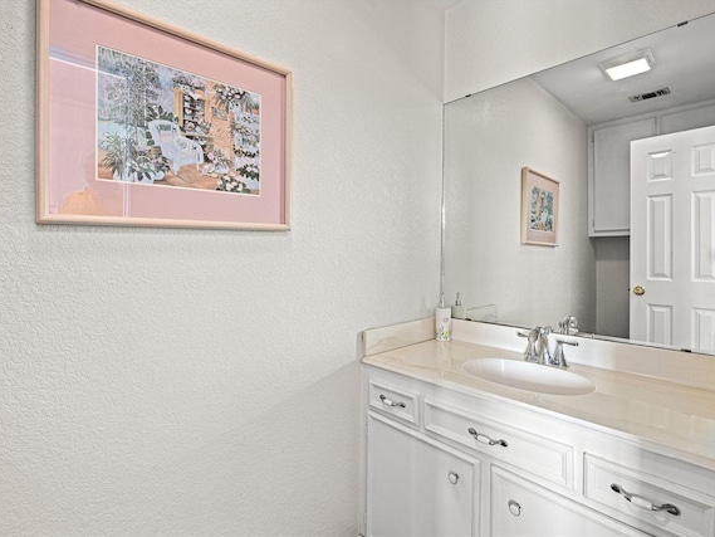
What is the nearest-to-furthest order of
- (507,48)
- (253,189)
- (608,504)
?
(608,504) < (253,189) < (507,48)

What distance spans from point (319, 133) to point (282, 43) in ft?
1.04

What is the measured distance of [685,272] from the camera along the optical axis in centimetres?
128

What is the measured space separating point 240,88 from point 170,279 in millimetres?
638

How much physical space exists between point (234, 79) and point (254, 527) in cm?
145

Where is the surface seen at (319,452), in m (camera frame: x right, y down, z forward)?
(-0.14, 0.69, 1.52)

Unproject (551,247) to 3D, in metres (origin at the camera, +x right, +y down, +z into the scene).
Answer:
(0.82, -0.09, 1.67)

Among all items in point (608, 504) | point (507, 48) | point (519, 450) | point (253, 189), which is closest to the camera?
point (608, 504)

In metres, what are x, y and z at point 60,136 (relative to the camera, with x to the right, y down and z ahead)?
(-0.71, -0.32, 0.99)

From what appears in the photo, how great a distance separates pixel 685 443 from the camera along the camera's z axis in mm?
867

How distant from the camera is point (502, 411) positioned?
117 centimetres

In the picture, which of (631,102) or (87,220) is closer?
(87,220)

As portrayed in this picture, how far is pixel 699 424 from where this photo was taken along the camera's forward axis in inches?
38.3

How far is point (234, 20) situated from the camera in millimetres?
1284

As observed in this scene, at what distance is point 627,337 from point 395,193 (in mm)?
1074

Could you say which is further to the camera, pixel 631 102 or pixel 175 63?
pixel 631 102

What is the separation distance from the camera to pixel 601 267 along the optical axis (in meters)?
1.50

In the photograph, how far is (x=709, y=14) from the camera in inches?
49.1

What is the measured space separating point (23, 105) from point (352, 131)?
101cm

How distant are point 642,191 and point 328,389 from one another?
135cm

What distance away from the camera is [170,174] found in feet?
3.80

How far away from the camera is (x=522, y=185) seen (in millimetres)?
1761

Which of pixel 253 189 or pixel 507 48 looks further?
pixel 507 48
